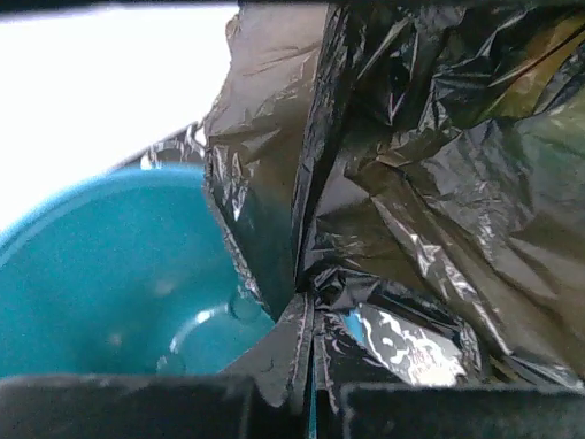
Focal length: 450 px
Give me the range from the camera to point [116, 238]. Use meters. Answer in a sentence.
The distance between the lens and point [116, 238] is 0.343 m.
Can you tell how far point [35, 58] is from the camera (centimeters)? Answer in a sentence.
The estimated depth of point [35, 58] from the camera is 42.3 cm.
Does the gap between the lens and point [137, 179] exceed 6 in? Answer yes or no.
Yes
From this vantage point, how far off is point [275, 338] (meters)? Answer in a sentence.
In camera coordinates, point [275, 338] has a depth of 0.096 m.
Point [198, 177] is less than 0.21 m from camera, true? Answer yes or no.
No
